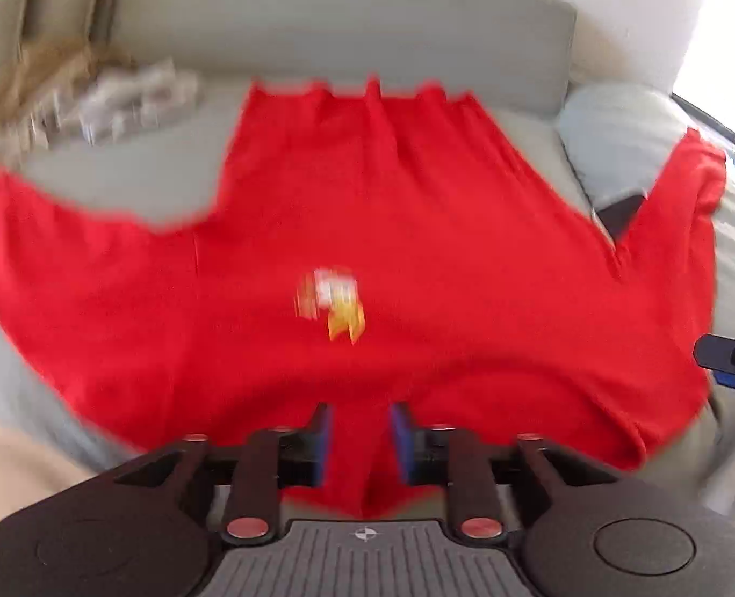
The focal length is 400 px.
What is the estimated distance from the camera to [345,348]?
0.734 ft

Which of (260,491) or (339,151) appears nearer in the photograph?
(260,491)

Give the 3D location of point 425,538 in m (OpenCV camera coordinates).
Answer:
(0.009, 0.039, 0.056)

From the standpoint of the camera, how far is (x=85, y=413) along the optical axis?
179 mm

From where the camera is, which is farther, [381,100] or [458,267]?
[381,100]

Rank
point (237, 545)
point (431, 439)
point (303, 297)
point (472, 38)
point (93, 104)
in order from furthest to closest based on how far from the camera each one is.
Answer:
point (472, 38)
point (93, 104)
point (303, 297)
point (431, 439)
point (237, 545)

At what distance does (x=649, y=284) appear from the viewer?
300mm

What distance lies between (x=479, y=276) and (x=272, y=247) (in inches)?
6.04

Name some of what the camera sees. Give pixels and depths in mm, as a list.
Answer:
- small embroidered logo [333,309]: 244 mm
- red long-sleeved shirt [363,218]: 329 mm
- grey sofa seat [110,180]: 341 mm
- grey cushion [625,126]: 488 mm

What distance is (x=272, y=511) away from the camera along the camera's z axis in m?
0.063

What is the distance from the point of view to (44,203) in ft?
0.959

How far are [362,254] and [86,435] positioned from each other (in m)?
0.226

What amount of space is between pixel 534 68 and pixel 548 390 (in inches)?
23.49

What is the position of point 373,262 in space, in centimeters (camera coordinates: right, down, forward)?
(0.4, -2.5, 28.5)

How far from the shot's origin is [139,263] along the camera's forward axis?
244 millimetres

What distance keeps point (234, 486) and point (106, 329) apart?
0.641ft

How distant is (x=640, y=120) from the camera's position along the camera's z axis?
19.39 inches

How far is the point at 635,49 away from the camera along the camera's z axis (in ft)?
1.997
